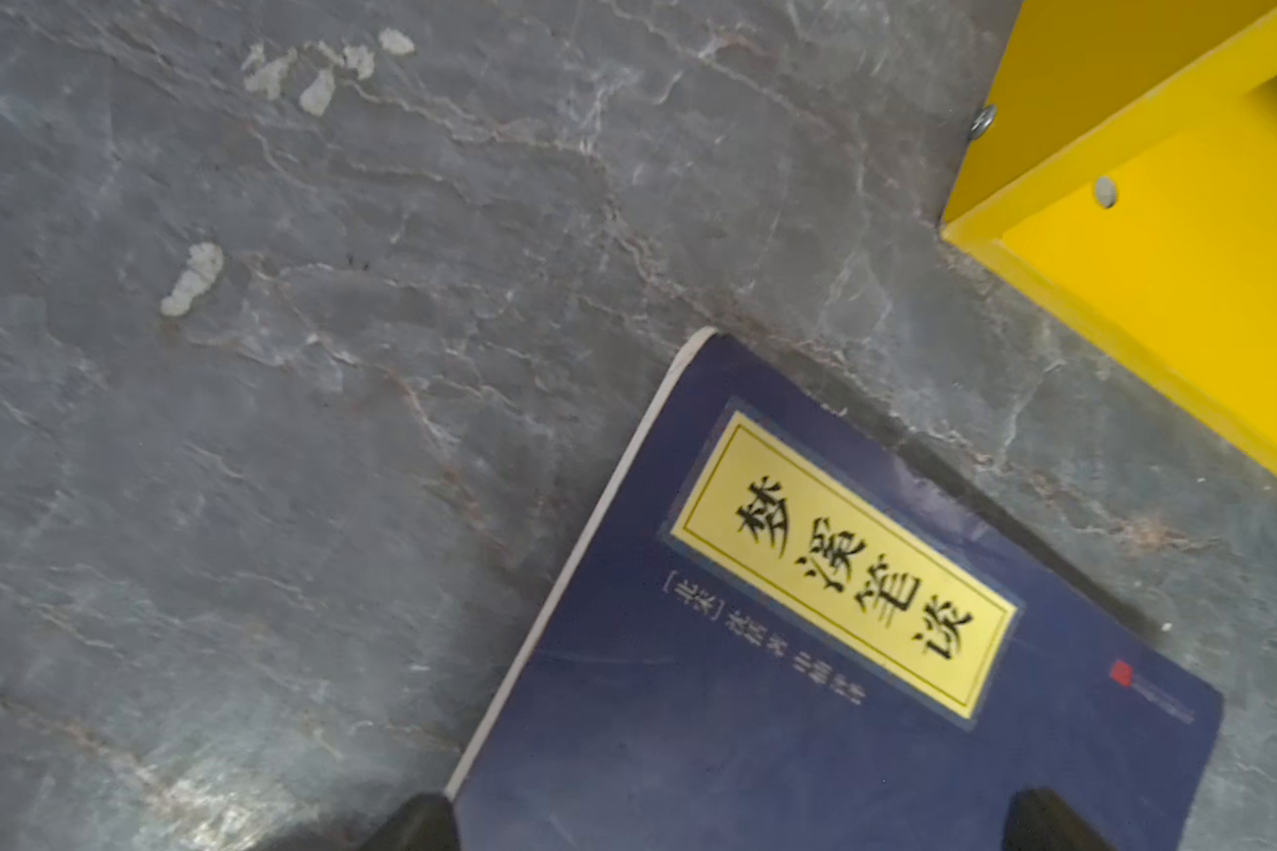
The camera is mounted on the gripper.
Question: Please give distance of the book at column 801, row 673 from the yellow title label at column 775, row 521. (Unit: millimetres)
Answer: 33 mm.

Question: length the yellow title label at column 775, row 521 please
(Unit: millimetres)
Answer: 88 mm.

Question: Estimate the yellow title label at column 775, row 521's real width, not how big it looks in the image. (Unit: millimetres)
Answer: 30 mm.

